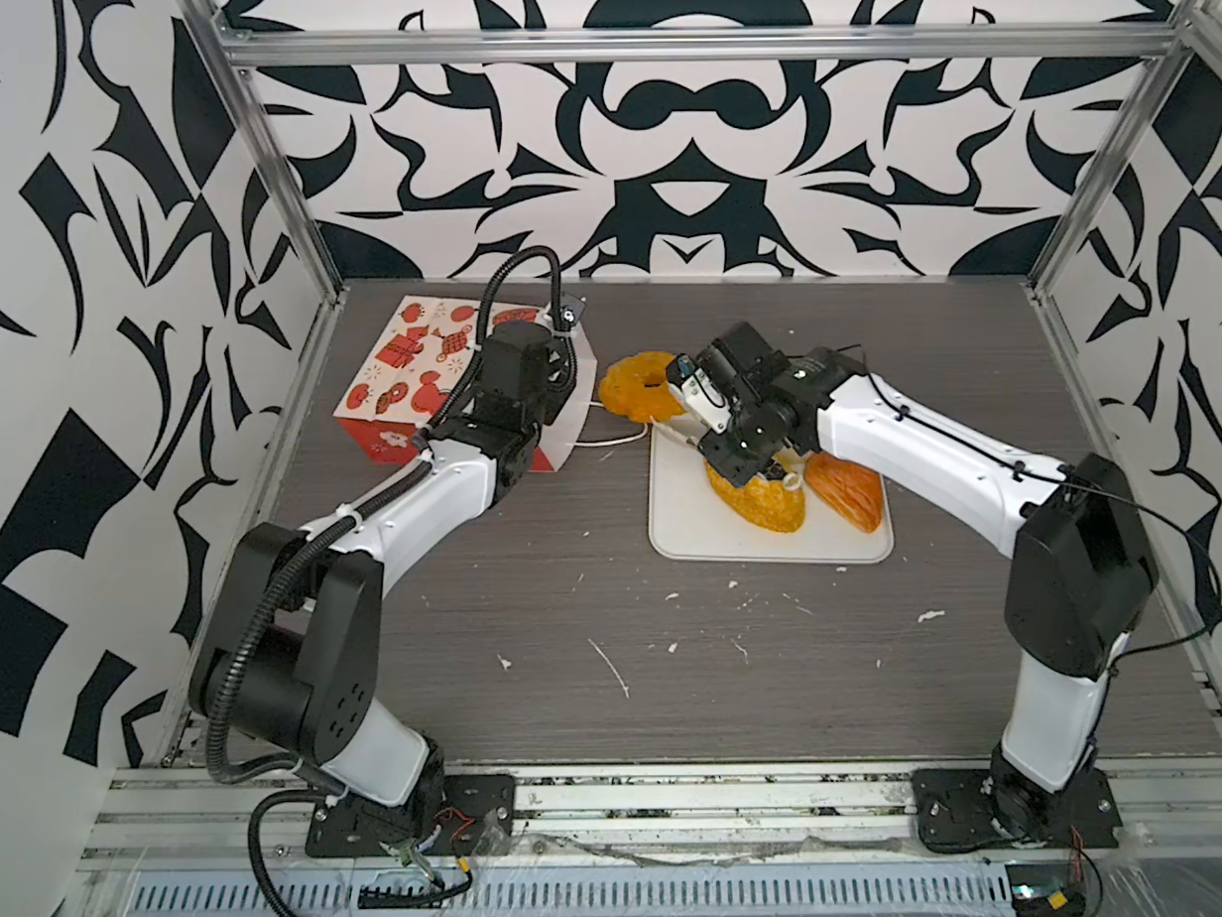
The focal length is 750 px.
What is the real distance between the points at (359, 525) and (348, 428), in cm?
49.0
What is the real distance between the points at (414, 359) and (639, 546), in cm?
37.5
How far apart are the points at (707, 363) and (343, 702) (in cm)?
40.7
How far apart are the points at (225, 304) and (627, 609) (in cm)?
66.0
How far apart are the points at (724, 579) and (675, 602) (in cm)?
6.6
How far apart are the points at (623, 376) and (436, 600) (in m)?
0.38
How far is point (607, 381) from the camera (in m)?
1.06
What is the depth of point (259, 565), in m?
0.46
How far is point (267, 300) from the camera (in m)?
1.10
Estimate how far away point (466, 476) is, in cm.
61.0
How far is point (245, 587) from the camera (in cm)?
46.2
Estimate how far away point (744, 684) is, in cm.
84.0
